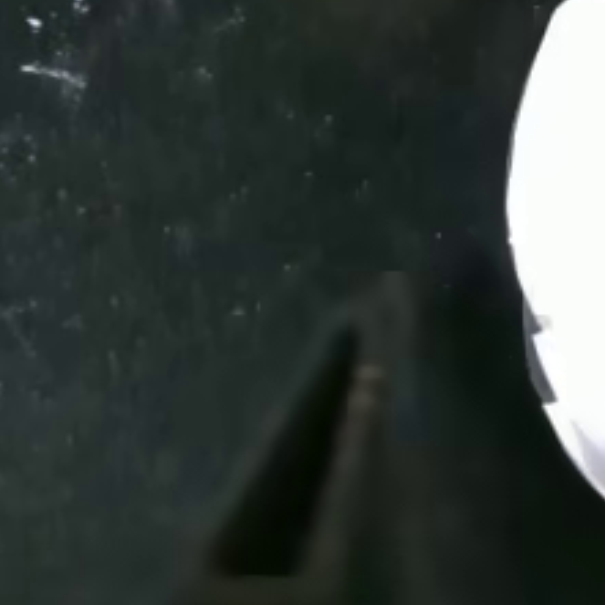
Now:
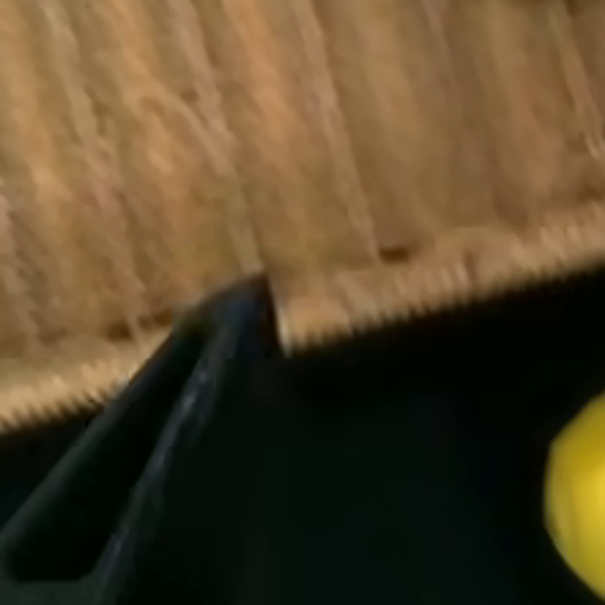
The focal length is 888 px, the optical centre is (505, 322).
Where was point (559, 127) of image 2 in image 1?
out of view
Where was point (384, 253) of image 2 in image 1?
out of view
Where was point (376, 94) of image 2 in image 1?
out of view
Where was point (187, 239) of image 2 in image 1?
out of view
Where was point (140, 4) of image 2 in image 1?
out of view
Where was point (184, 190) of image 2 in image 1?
out of view
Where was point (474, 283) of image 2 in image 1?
out of view
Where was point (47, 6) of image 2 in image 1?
out of view
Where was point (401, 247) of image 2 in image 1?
out of view
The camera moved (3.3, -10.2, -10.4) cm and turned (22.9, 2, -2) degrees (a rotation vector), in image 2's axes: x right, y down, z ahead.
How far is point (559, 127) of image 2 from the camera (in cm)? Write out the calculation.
In image 1: out of view, so can't triangulate
Depth by eye ≈ 22.4 cm
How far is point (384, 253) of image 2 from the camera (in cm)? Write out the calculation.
In image 1: out of view, so can't triangulate
Depth by eye ≈ 22.3 cm
